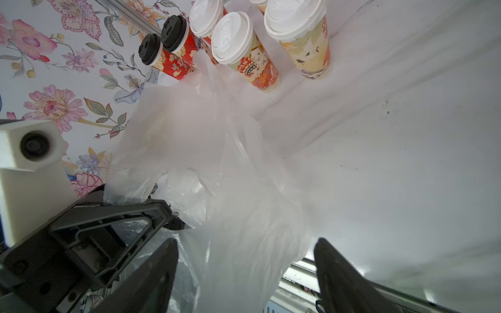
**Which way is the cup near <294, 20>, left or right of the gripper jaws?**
right

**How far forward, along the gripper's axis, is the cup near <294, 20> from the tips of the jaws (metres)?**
0.227 meters

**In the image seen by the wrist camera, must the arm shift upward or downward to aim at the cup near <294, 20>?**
up

